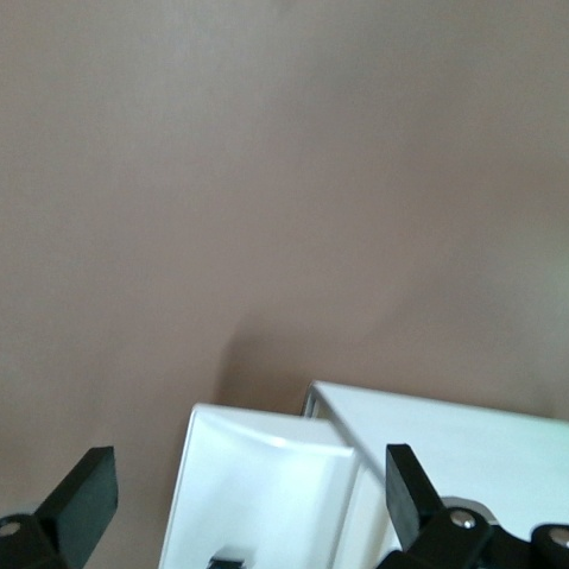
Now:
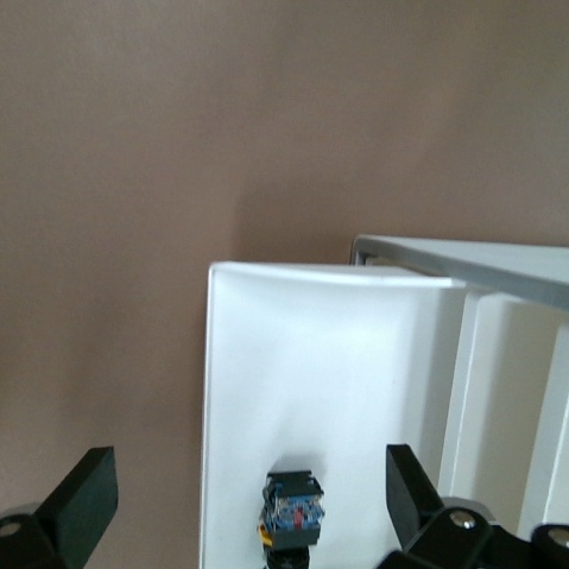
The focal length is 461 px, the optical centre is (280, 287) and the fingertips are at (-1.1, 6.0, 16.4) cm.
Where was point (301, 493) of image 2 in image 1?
out of view
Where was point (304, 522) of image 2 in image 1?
out of view
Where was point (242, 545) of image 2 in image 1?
out of view
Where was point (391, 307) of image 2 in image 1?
[314, 461]
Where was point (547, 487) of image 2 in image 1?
out of view
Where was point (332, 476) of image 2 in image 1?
[258, 567]
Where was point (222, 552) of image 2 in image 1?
out of view
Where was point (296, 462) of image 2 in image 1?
[233, 553]
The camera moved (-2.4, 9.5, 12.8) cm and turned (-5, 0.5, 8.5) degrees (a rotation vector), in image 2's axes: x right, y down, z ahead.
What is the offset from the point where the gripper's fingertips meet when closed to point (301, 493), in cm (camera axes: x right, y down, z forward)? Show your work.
Match in image 1: out of view, so can't triangulate
Depth ≈ 30.0 cm
Right of the camera = (x − centre x) × depth ÷ focal length = (301 − 280) × 30.0 ÷ 461 = 1.4 cm
Down from the camera = (y − centre y) × depth ÷ focal length = (493 − 287) × 30.0 ÷ 461 = 13.4 cm
From the fingertips = (right, down, depth) − fingertips = (1.4, 13.4, 30.0) − (-1.1, 6.0, 16.4) = (2.5, 7.4, 13.6) cm
If I closed now, would that point be between the fingertips? no
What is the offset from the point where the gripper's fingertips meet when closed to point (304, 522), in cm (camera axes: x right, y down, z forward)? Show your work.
Match in image 1: out of view, so can't triangulate
Depth ≈ 29.9 cm
Right of the camera ≈ 1.6 cm
Down from the camera ≈ 15.4 cm
From the fingertips = (right, down, depth) − fingertips = (1.6, 15.4, 29.9) − (-1.1, 6.0, 16.4) = (2.7, 9.4, 13.5) cm
If I closed now, would that point be between the fingertips? no
